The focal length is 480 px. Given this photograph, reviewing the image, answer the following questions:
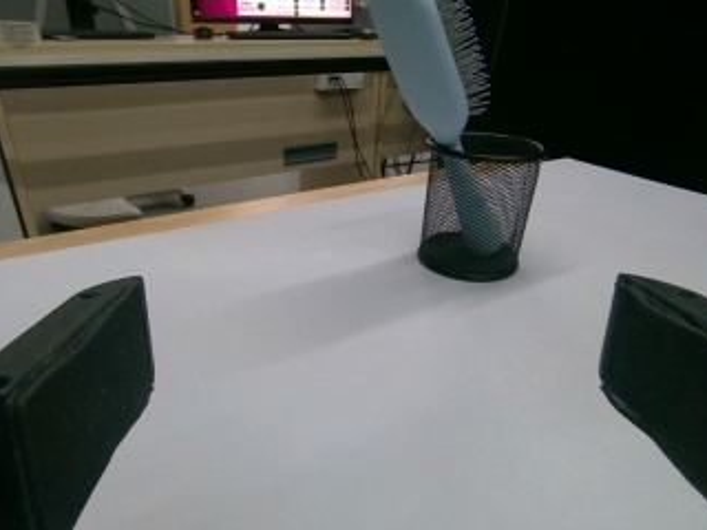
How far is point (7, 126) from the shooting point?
116.2 cm

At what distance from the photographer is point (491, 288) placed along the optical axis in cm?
37.2

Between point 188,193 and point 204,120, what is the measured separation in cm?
85.5

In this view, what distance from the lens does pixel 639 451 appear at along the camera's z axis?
23.2 cm

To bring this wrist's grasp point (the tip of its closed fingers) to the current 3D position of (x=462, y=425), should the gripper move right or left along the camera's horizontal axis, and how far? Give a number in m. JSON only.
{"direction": "right", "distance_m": 0.052}

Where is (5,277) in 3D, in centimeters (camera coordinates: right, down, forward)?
(-26.9, 0.9, 35.2)

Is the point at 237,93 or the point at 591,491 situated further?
the point at 237,93

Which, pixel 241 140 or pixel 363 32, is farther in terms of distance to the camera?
pixel 363 32

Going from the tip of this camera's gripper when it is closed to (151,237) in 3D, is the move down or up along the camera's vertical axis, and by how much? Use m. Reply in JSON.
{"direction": "up", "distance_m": 0.033}

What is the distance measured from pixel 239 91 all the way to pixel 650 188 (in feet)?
3.859

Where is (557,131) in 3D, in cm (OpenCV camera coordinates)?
(63.8, -42.0, 154.2)

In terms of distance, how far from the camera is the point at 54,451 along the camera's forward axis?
0.060 meters

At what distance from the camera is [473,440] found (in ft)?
0.763

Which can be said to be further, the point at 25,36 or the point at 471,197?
the point at 25,36

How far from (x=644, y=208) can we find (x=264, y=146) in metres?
1.243

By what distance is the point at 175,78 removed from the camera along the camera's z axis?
104.0 centimetres

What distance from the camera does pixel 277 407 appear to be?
24.6 cm

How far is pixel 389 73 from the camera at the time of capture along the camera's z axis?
169.0 centimetres

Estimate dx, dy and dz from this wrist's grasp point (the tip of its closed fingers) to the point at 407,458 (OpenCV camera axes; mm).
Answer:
(22, 81, 107)

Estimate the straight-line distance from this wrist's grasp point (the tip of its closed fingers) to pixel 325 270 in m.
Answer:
0.272

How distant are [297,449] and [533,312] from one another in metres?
0.200

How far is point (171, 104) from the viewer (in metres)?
1.351

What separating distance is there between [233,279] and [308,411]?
0.505 ft

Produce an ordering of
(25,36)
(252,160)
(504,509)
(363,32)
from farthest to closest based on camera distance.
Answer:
(363,32), (252,160), (25,36), (504,509)

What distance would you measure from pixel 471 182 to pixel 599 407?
167 mm

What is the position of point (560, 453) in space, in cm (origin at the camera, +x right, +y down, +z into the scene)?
(9.6, 8.8, 22.9)

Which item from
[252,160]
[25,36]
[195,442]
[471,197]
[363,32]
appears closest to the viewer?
[195,442]
